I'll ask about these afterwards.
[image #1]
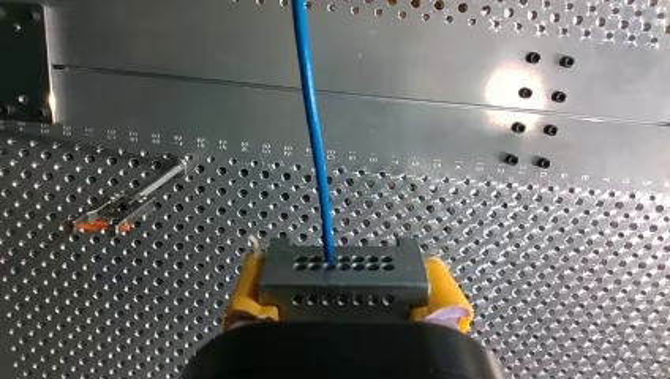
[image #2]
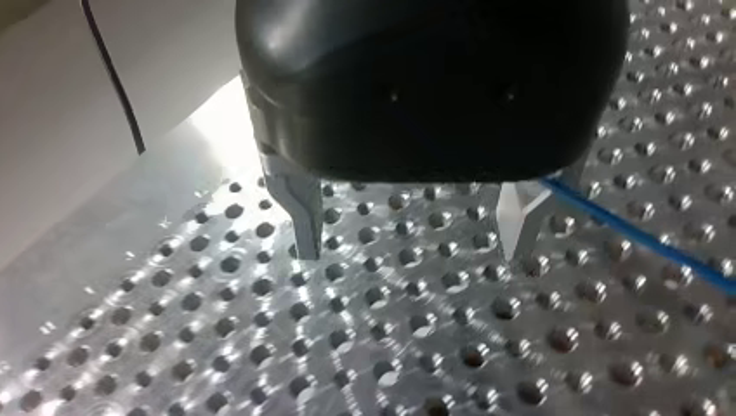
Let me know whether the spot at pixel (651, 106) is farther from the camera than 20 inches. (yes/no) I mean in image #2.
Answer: No.
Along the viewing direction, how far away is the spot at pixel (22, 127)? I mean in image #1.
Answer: Along the camera's viewing axis, the spot at pixel (22, 127) is 16.9 inches out.
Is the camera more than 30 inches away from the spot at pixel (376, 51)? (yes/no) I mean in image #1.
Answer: No.
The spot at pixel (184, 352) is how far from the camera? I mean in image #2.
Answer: In camera coordinates, the spot at pixel (184, 352) has a depth of 7.5 inches.
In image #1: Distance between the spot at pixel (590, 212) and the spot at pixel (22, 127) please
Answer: The direct distance between the spot at pixel (590, 212) and the spot at pixel (22, 127) works out to 21.0 inches.
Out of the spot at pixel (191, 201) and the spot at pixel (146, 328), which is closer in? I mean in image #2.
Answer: When the spot at pixel (191, 201) and the spot at pixel (146, 328) are compared by distance to the camera, the closer is the spot at pixel (146, 328).
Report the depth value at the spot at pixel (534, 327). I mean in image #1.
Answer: In camera coordinates, the spot at pixel (534, 327) has a depth of 19.6 inches.
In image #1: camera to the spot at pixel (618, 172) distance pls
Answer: The spot at pixel (618, 172) has a depth from the camera of 17.6 inches.
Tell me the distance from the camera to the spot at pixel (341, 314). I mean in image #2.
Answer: The depth of the spot at pixel (341, 314) is 7.4 inches.
